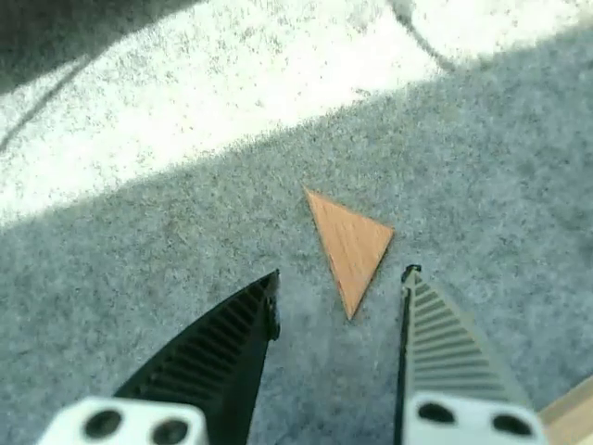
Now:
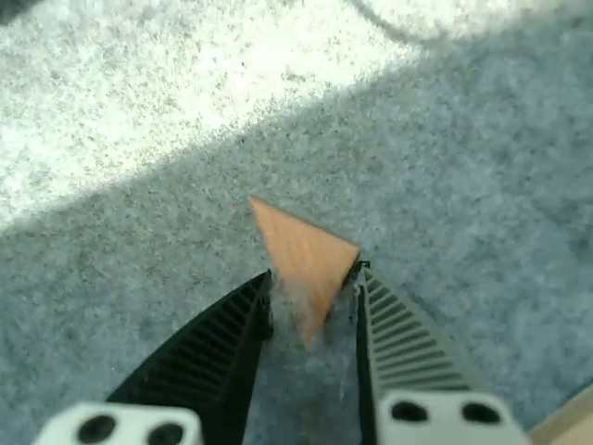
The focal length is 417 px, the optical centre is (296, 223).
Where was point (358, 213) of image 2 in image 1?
[403, 207]
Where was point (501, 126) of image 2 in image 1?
[526, 144]
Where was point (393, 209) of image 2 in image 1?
[433, 205]
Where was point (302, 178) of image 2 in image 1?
[359, 174]
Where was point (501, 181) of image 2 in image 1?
[524, 190]
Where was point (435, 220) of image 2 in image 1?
[467, 218]
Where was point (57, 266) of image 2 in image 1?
[148, 232]
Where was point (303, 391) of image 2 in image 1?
[341, 355]
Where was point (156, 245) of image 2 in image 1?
[232, 220]
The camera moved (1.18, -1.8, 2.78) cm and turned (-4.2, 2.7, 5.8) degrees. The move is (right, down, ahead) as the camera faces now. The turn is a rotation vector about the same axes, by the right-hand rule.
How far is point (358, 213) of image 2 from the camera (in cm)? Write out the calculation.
Same point in image 1: (403, 207)
Lens distortion: small
With the camera's turn undone = (403, 207) rotated by (4.2, -2.7, -5.8) degrees = (379, 167)
Parallax in y = 167 - 213 = -46 px
Pixels from centre = 167 - 223 = -56 px
Depth = (focal length * move down - pixels from centre * move ahead) / parallax = (417 * (-1.8) - (-56) * 2.78) / (-46) = (-750.6 - (-155.68)) / (-46) = -594.92 / (-46) = 12.9 cm
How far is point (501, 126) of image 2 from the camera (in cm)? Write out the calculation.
Same point in image 1: (526, 144)
Lens distortion: small
With the camera's turn undone = (526, 144) rotated by (4.2, -2.7, -5.8) degrees = (494, 92)
Parallax in y = 92 - 126 = -34 px
Pixels from centre = 92 - 223 = -131 px
Depth = (focal length * move down - pixels from centre * move ahead) / parallax = (417 * (-1.8) - (-131) * 2.78) / (-34) = (-750.6 - (-364.18)) / (-34) = -386.42 / (-34) = 11.4 cm
